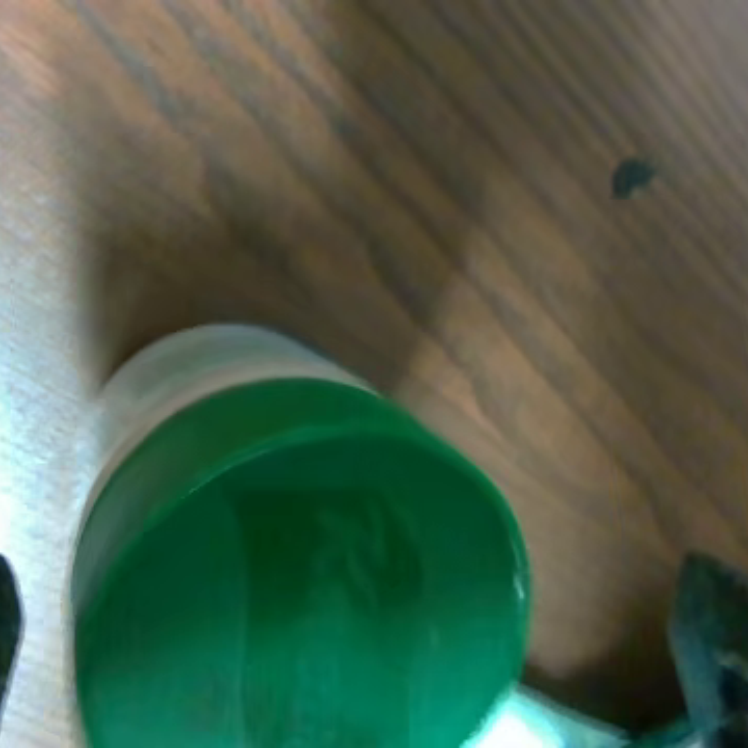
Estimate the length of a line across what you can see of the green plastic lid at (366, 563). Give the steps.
True size ≈ 6.4 cm
Opposite edges: (75, 563), (524, 563)
Size in pixels = 524 - 75 = 449 px
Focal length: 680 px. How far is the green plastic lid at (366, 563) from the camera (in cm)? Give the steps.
Distance from the camera = focal length * true size / size in pixels = 680 * 6.4 / 449 = 9.7 cm
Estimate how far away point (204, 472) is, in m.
0.083
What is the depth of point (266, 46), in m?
0.154
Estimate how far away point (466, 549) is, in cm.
9.8
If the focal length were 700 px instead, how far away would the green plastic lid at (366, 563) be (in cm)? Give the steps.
Distance from the camera = focal length * true size / size in pixels = 700 * 6.4 / 449 = 10.0 cm
